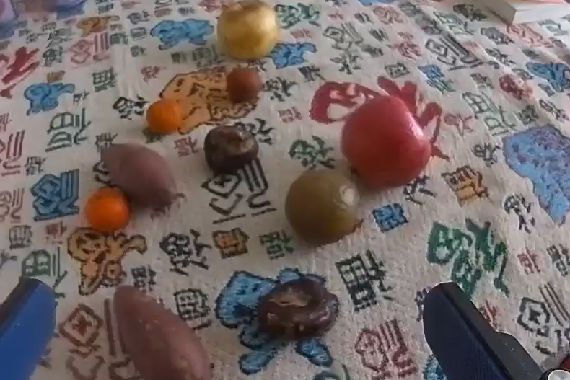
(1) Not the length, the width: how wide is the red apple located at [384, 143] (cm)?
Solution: The red apple located at [384, 143] measures 5.6 centimetres across.
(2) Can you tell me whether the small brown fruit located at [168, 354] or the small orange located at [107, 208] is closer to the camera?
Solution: Of the small brown fruit located at [168, 354] and the small orange located at [107, 208], the camera is closer to the small brown fruit.
